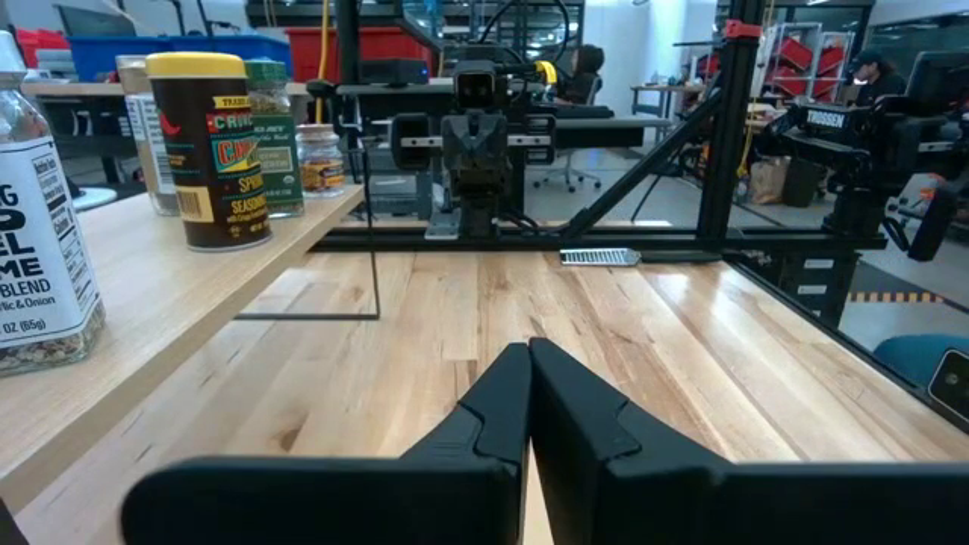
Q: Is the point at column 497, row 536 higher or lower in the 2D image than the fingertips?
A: lower
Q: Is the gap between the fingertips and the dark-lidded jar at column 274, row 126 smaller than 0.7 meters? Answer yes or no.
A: yes
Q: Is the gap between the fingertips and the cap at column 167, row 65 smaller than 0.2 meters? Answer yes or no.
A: no
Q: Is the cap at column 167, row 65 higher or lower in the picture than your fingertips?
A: higher
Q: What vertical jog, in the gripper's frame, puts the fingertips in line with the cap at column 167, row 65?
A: up by 0.073 meters
